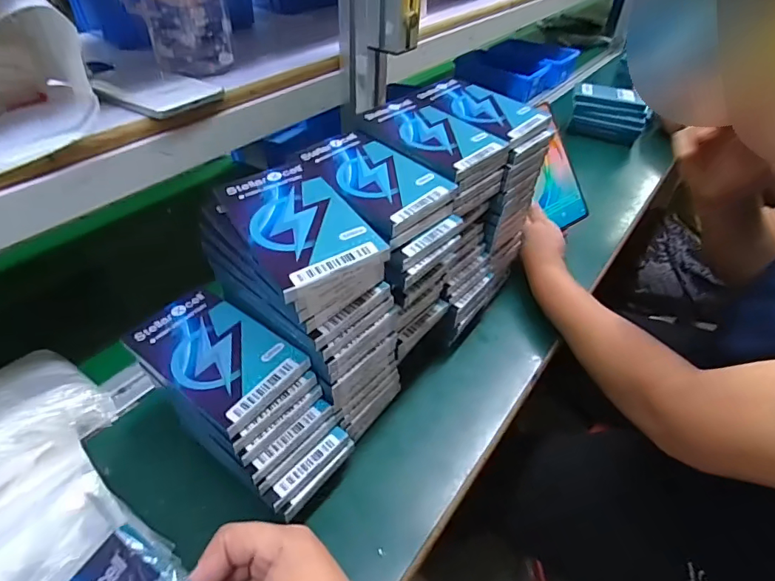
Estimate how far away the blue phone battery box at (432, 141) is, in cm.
44.8
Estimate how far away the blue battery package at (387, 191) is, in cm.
40.8
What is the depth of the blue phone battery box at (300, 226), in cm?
33.9
